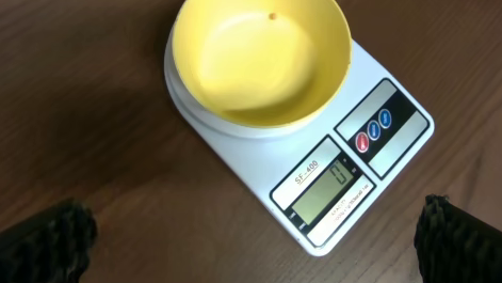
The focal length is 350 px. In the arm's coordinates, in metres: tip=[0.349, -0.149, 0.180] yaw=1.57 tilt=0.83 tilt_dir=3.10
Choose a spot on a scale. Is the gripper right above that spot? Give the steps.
Scale: pixel (316, 167)
Spot straight below the gripper: (246, 230)
Error right in the picture ≈ 0.053 m
Error up in the picture ≈ 0.046 m
Picture right, in the arm's axes = (cos(yaw), sin(yaw)) = (cos(1.57), sin(1.57)) = (0.001, 1.000)
Picture up, in the arm's axes = (-sin(yaw), cos(yaw)) = (-1.000, 0.001)
Move = error right × picture right + error up × picture up = 0.053 × (0.001, 1.000) + 0.046 × (-1.000, 0.001) = (-0.046, 0.053) m
Goal = tip + move = (0.349, -0.149) + (-0.046, 0.053) = (0.303, -0.096) m
Length of the move = √((-0.046)² + 0.053²) = 0.070 m
Lined up (within 0.02 m)? 0.070 ≥ 0.02, so no
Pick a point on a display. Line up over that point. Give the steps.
Display: pixel (327, 187)
Spot straight below the gripper: (246, 230)
Error right in the picture ≈ 0.062 m
Error up in the picture ≈ 0.031 m
Picture right, in the arm's axes = (cos(yaw), sin(yaw)) = (cos(1.57), sin(1.57)) = (0.001, 1.000)
Picture up, in the arm's axes = (-sin(yaw), cos(yaw)) = (-1.000, 0.001)
Move = error right × picture right + error up × picture up = 0.062 × (0.001, 1.000) + 0.031 × (-1.000, 0.001) = (-0.031, 0.062) m
Goal = tip + move = (0.349, -0.149) + (-0.031, 0.062) = (0.318, -0.087) m
Length of the move = √((-0.031)² + 0.062²) = 0.069 m
Lined up to begin with (within 0.02 m)? 0.069 ≥ 0.02, so no
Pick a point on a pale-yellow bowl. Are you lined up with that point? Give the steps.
Pale-yellow bowl: pixel (261, 33)
Spot straight below the gripper: (246, 230)
Error right in the picture ≈ 0.009 m
Error up in the picture ≈ 0.150 m
Picture right, in the arm's axes = (cos(yaw), sin(yaw)) = (cos(1.57), sin(1.57)) = (0.001, 1.000)
Picture up, in the arm's axes = (-sin(yaw), cos(yaw)) = (-1.000, 0.001)
Move = error right × picture right + error up × picture up = 0.009 × (0.001, 1.000) + 0.150 × (-1.000, 0.001) = (-0.150, 0.009) m
Goal = tip + move = (0.349, -0.149) + (-0.150, 0.009) = (0.199, -0.140) m
Length of the move = √((-0.150)² + 0.009²) = 0.150 m
Lined up (within 0.02 m)? 0.150 ≥ 0.02, so no
